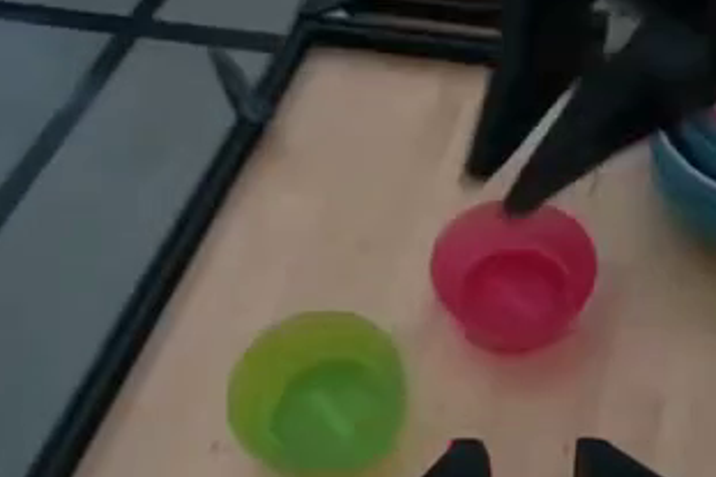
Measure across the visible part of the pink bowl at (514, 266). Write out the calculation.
True size ~ 11.8 cm
Edges: (433, 277), (595, 277)
Size in the image = 595 - 433 = 162 px
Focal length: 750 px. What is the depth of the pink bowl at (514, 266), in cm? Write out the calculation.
Distance from the camera = focal length * true size / size in the image = 750 * 11.8 / 162 = 54.6 cm
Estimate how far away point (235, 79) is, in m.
0.666
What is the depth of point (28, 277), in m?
1.537
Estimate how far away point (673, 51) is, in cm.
23.8
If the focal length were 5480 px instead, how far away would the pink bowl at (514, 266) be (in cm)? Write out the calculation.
Distance from the camera = focal length * true size / size in the image = 5480 * 11.8 / 162 = 399.2 cm
